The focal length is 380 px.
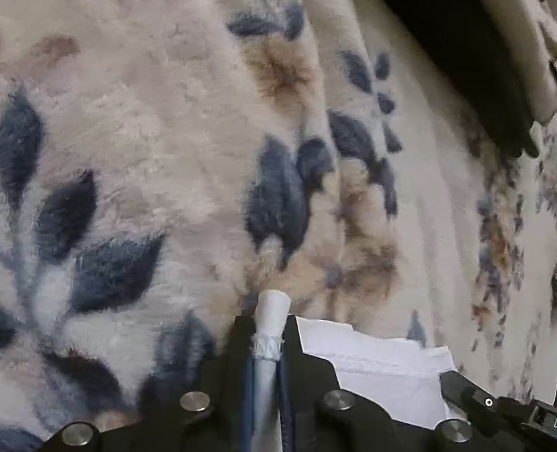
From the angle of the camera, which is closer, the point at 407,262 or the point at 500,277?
the point at 407,262

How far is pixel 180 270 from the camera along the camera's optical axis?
0.334 ft

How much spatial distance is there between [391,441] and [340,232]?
94 millimetres

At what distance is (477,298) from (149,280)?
0.28m

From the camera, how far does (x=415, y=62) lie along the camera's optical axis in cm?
20.6

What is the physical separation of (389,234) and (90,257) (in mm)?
136

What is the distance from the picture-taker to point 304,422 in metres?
0.08

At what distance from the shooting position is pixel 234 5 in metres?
0.11

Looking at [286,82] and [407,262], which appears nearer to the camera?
[286,82]

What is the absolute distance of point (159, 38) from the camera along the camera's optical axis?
9.4 centimetres

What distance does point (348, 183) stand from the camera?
15.4cm

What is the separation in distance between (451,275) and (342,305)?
124mm

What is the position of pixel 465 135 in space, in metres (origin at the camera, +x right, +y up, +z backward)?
(0.142, 0.068, -0.257)

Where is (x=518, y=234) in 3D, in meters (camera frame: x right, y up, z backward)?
(0.265, -0.010, -0.360)

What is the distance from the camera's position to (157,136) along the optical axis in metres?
0.10

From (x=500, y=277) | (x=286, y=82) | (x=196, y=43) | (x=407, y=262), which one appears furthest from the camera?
(x=500, y=277)

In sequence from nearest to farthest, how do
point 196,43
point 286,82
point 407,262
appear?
point 196,43
point 286,82
point 407,262

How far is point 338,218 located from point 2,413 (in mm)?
132

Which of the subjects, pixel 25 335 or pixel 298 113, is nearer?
pixel 25 335

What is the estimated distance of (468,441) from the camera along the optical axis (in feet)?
0.21

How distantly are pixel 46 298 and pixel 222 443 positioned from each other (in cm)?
5.2

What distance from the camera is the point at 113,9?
0.08 metres

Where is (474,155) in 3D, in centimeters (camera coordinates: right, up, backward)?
(15.4, 5.5, -26.8)
